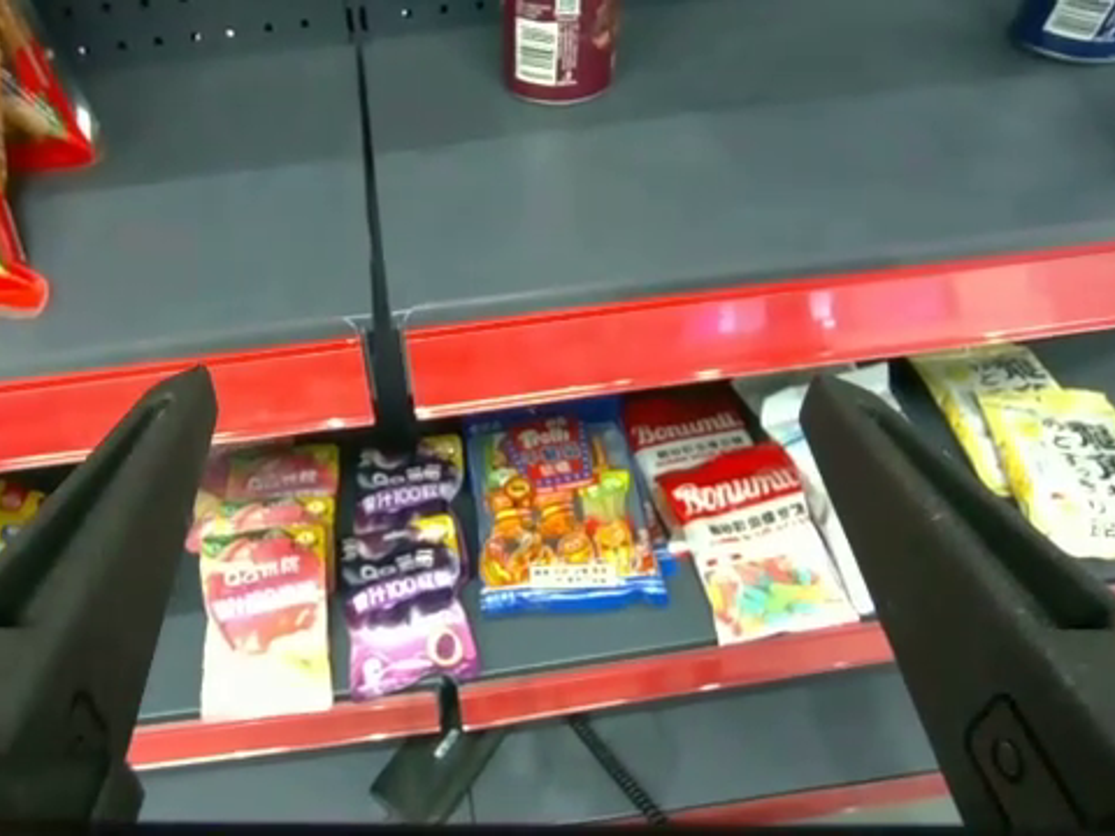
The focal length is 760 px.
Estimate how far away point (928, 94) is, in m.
0.414
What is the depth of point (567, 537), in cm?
68.1
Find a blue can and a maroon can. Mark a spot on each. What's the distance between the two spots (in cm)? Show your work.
Blue can: at (1058, 38), depth ≈ 42.7 cm
Maroon can: at (563, 80), depth ≈ 42.6 cm
Difference in the image plane ≈ 28.4 cm
Depth difference = 42.7 − 42.6 = 0.1 cm
Distance = √(difference in the image plane² + depth difference²) = √(28.4² + 0.1²) = 28.4 cm
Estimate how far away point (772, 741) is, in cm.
97.2
